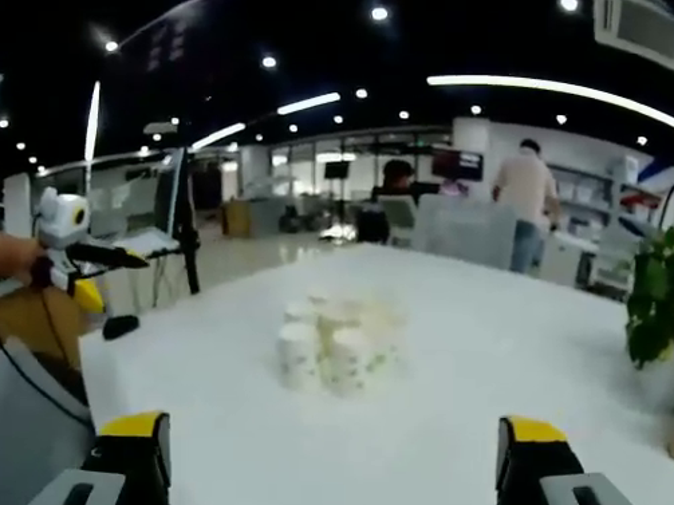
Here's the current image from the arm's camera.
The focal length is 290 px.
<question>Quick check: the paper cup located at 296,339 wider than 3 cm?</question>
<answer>yes</answer>
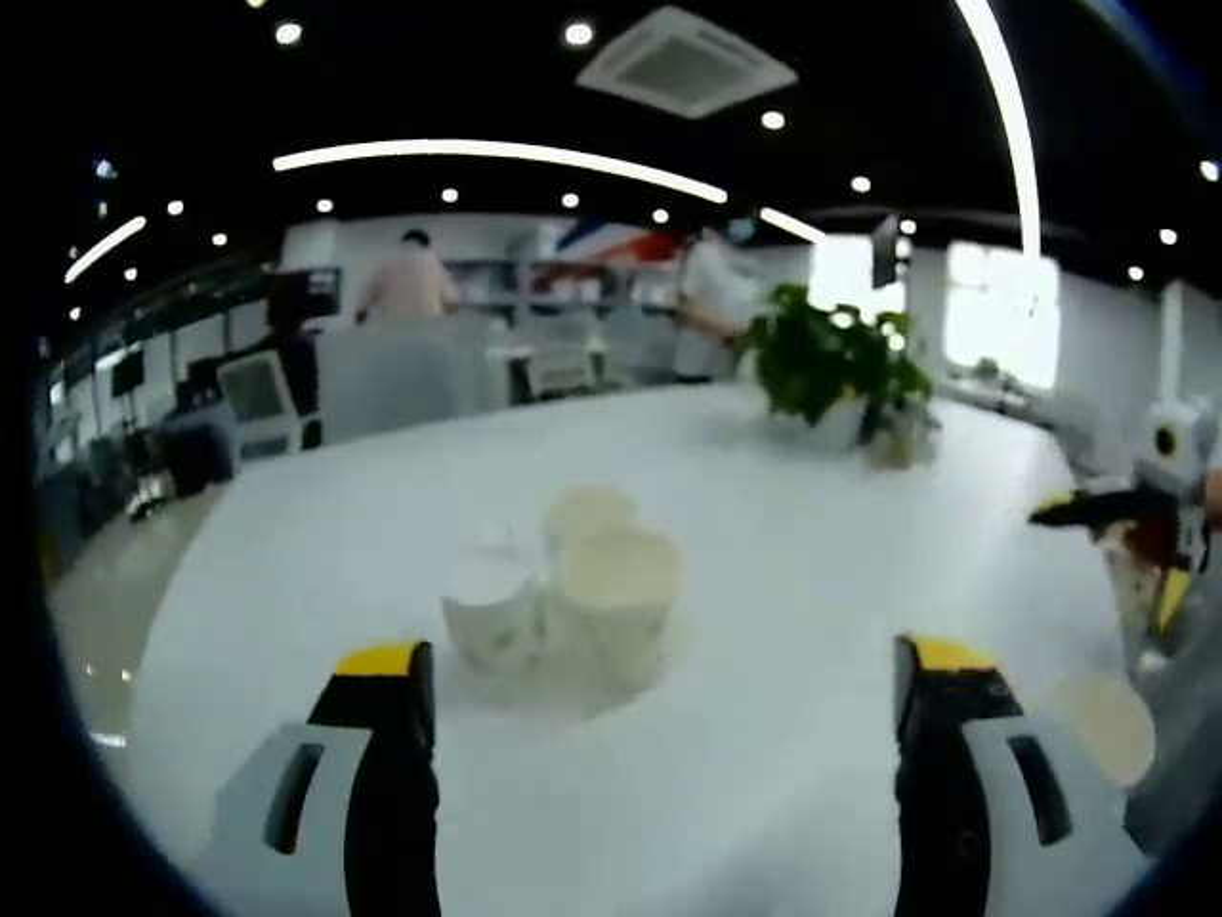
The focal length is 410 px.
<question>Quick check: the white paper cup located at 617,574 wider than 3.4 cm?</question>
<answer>yes</answer>
